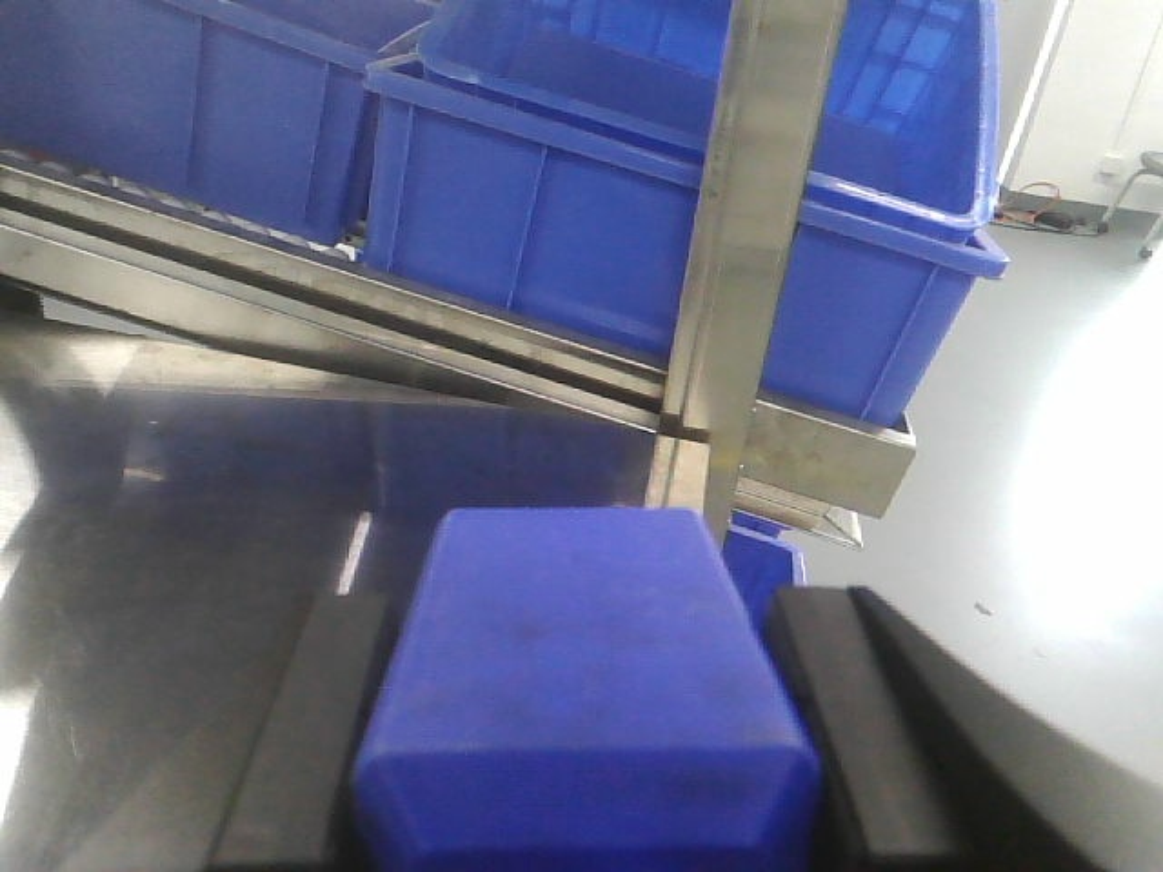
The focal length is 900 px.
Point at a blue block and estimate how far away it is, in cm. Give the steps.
Pixel: (584, 709)
Endpoints: (384, 690), (784, 690)
Size in the image = 784 - 384 = 400 px
True size ~ 3.8 cm
Depth = focal length * true size / size in the image = 900 * 3.8 / 400 = 8.6 cm
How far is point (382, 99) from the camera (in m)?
0.641
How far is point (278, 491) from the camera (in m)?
0.518
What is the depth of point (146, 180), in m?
0.741
